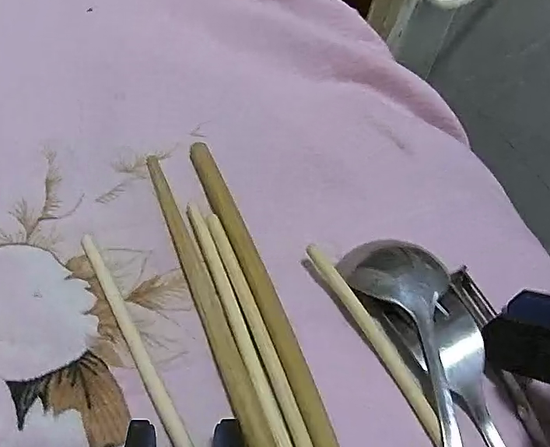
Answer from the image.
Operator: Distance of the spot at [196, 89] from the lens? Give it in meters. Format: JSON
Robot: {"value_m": 0.23}
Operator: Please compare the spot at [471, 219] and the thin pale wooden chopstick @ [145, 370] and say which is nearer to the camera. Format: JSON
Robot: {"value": "thin pale wooden chopstick @ [145, 370]"}
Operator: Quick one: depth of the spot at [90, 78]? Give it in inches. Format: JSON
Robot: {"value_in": 9}
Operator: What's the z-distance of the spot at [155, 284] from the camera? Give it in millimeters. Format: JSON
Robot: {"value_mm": 148}
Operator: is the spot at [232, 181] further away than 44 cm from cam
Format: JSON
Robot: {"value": false}
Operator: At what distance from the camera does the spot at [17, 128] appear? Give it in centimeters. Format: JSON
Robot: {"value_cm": 18}
